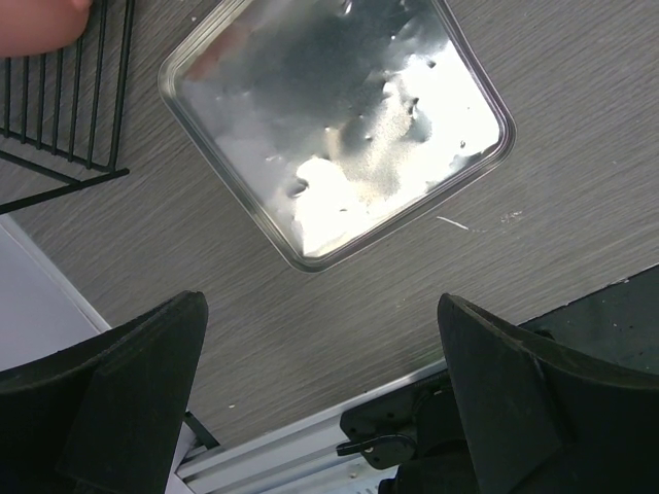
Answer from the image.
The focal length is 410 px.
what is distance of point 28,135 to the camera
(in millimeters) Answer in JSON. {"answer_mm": 315}
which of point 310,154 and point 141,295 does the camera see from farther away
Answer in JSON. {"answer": "point 141,295"}
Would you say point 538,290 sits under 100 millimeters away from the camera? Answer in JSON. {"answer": false}
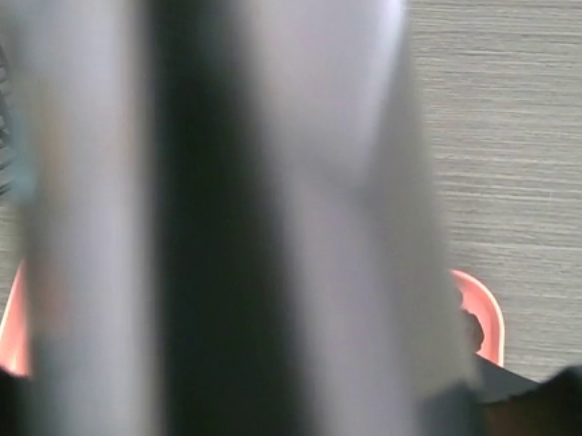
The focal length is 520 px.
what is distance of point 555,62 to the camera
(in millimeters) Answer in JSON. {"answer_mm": 360}
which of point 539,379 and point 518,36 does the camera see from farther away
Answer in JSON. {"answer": "point 518,36"}
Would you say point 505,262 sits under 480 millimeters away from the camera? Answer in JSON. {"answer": true}
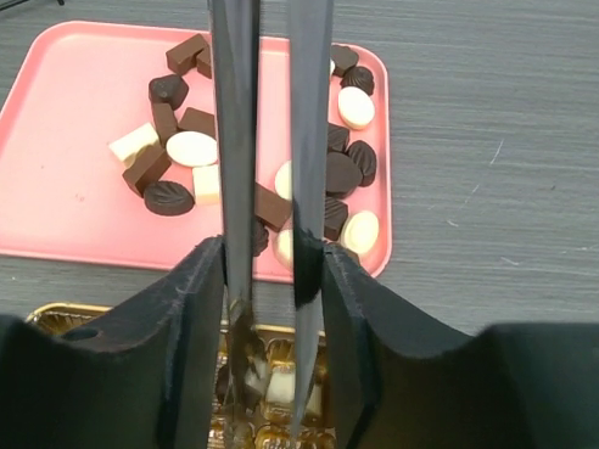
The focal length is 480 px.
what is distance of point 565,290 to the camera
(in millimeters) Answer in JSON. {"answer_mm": 342}
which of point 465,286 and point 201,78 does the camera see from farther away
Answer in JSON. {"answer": "point 201,78"}
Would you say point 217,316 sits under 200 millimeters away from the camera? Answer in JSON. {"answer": true}
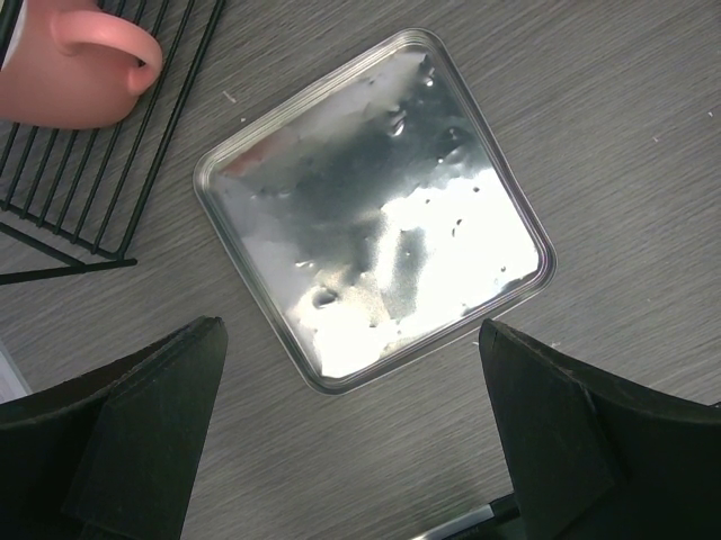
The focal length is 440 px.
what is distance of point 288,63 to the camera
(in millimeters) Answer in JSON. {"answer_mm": 288}
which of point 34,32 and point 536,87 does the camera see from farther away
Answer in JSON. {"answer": "point 536,87"}
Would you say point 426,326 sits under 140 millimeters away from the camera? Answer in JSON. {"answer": false}
